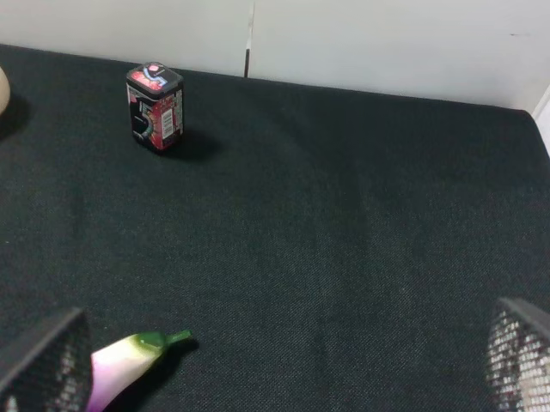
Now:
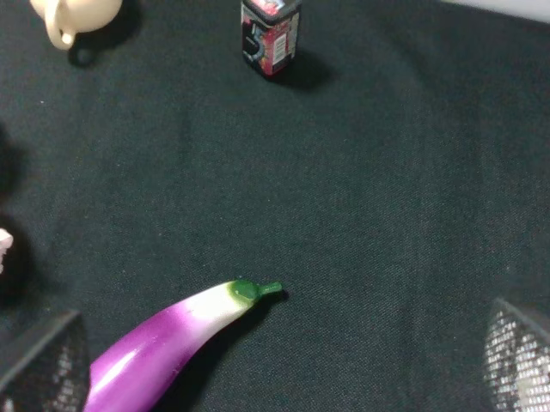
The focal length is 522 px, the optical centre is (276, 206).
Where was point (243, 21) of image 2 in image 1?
[130, 101]
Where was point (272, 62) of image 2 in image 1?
[162, 136]
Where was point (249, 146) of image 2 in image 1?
[146, 211]
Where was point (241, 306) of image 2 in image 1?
[148, 356]
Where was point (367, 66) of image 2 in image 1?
[250, 137]
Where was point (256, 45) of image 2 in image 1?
[145, 122]
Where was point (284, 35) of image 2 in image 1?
[170, 110]
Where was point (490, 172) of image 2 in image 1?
[372, 211]
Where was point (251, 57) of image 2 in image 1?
[141, 135]
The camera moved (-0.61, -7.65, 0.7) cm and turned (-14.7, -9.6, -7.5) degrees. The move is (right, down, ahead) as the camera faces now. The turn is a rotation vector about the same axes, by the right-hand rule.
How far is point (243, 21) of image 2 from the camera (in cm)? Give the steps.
Same point in image 1: (130, 101)
Lens distortion: small
With the camera's turn undone = (130, 101) rotated by (14.7, 9.6, 7.5) degrees = (237, -58)
Shift in y = -58 − 21 = -79 px
Pixels from centre = -58 − 206 = -264 px
Depth = (focal length × move down − pixels from centre × move ahead) / shift = (522 × (-7.65) − (-264) × 0.7) / (-79) = (-3993.3 − (-184.8)) / (-79) = -3808.5 / (-79) = 48.2 cm
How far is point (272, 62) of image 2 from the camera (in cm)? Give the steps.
Same point in image 1: (162, 136)
Lens distortion: small
With the camera's turn undone = (162, 136) rotated by (14.7, 9.6, 7.5) degrees = (266, -15)
Shift in y = -15 − 62 = -77 px
Pixels from centre = -15 − 206 = -221 px
Depth = (focal length × move down − pixels from centre × move ahead) / shift = (522 × (-7.65) − (-221) × 0.7) / (-77) = (-3993.3 − (-154.7)) / (-77) = -3838.6 / (-77) = 49.9 cm
